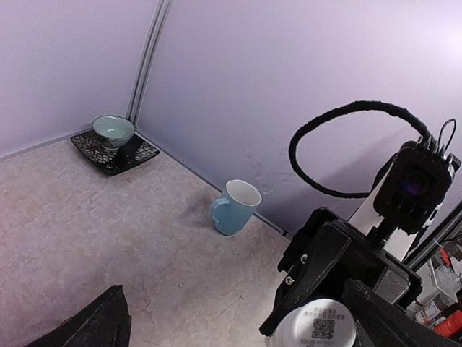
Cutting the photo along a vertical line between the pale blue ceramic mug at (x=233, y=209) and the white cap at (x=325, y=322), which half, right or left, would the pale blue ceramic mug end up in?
left
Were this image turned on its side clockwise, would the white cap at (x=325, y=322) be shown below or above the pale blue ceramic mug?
below
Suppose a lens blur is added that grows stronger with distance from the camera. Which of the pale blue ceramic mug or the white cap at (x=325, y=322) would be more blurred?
the pale blue ceramic mug
